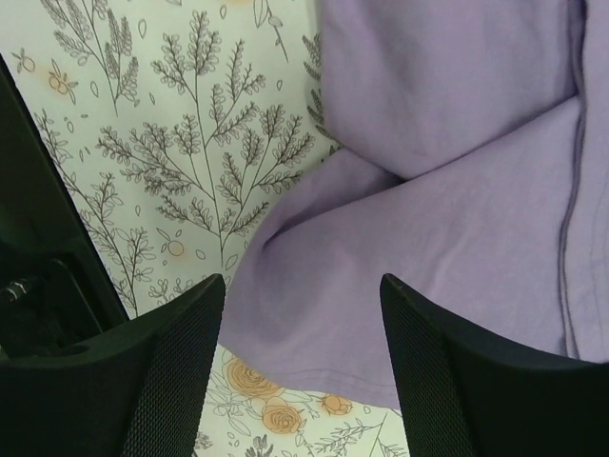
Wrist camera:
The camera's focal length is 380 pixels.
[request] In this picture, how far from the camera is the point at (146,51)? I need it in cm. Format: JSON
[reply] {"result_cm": 16.6}
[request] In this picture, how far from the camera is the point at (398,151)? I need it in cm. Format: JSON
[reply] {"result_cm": 16.4}
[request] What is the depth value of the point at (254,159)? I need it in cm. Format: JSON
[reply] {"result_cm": 18.3}
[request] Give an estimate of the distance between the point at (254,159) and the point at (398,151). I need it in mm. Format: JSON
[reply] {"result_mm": 68}
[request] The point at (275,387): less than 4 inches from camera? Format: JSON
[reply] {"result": false}
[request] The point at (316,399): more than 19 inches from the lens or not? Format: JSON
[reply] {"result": false}
